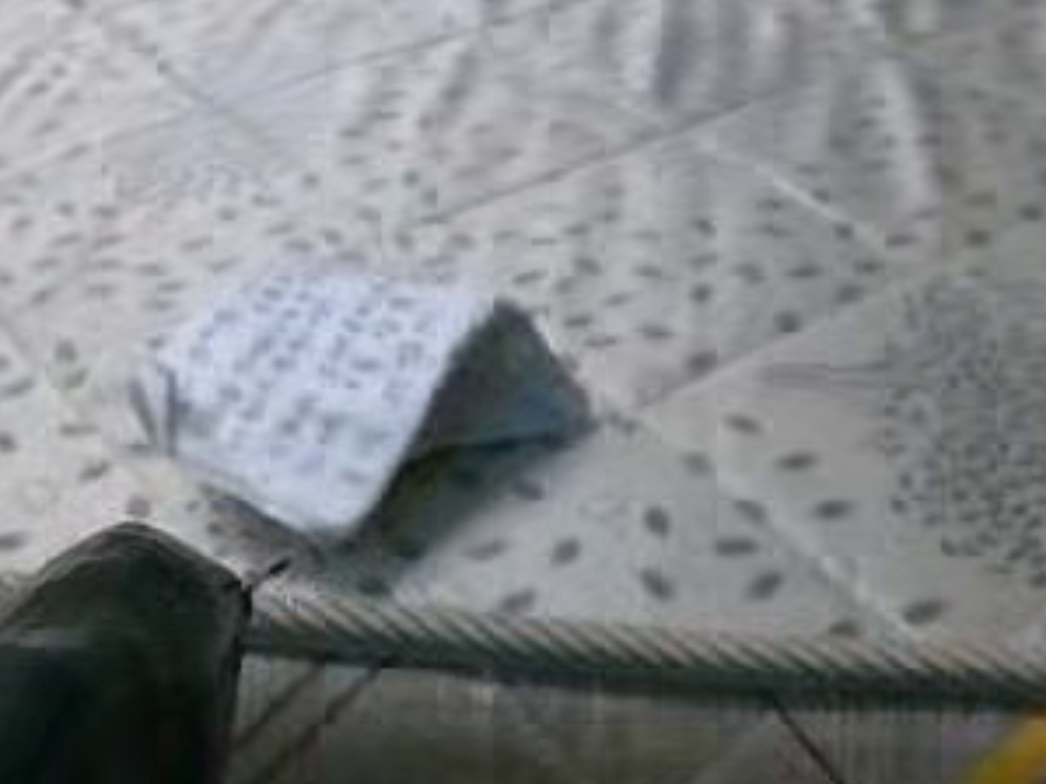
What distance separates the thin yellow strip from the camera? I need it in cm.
26.5

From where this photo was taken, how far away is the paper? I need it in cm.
29.2

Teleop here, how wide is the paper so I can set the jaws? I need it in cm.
7.5

